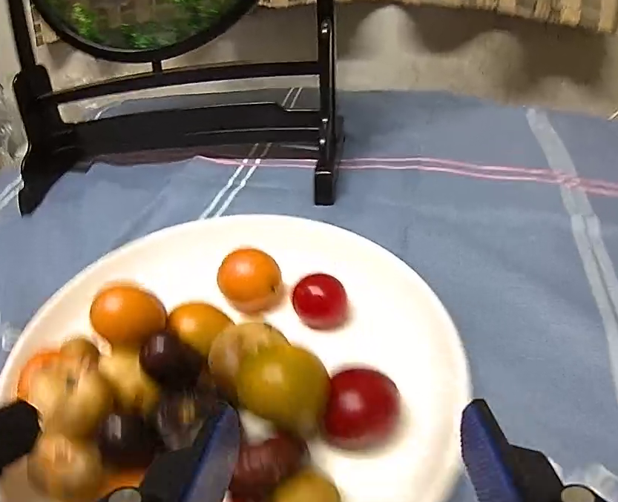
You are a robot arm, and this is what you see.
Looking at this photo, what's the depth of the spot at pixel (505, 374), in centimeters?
Roughly 22.3 cm.
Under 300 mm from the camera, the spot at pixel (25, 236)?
Nope.
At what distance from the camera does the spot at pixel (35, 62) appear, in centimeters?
Roughly 42.2 cm.
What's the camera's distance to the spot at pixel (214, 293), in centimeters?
Roughly 29.0 cm.
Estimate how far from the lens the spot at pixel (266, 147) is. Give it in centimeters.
Roughly 48.8 cm.
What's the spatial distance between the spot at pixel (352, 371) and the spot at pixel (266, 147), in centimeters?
Roughly 34.4 cm.
